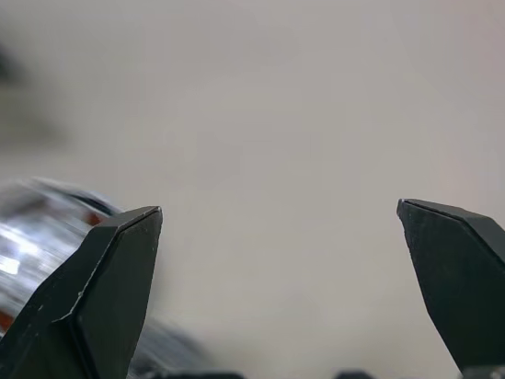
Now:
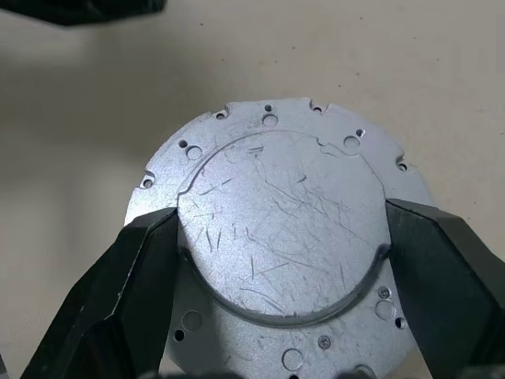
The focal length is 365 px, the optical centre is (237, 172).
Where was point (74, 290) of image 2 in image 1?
on the gripper
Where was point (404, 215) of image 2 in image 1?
on the gripper
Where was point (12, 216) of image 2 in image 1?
out of view
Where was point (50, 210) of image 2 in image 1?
out of view
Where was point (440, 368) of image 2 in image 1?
on the gripper
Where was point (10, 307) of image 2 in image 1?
out of view
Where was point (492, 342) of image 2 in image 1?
on the gripper
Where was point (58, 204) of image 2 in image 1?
out of view
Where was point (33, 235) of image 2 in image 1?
out of view
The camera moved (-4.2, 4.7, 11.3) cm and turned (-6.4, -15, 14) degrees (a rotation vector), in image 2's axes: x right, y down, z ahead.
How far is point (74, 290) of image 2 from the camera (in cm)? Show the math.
In image 1: it moves with the camera, so can't triangulate
Depth by eye ~ 6.5 cm
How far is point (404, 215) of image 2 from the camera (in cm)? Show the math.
In image 1: it moves with the camera, so can't triangulate
Depth by eye ~ 8.7 cm
